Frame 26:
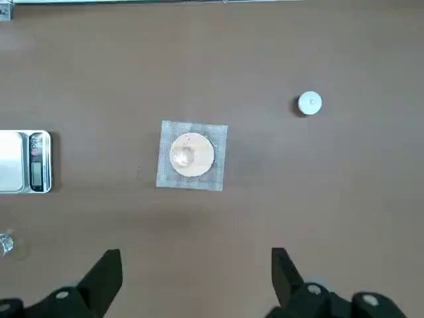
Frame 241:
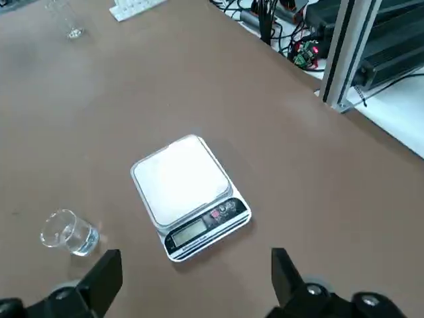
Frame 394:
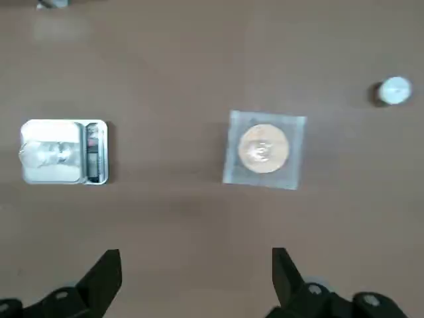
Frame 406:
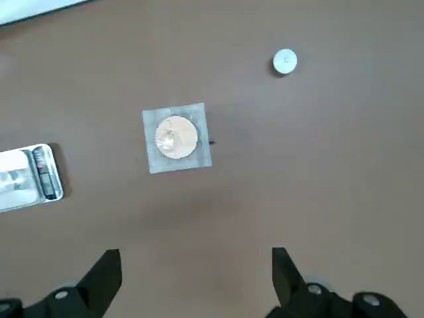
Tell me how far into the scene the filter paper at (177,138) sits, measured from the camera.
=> 49.8 cm
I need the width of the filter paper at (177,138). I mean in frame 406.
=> 12.4 cm
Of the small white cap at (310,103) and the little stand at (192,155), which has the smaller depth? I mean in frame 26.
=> The little stand
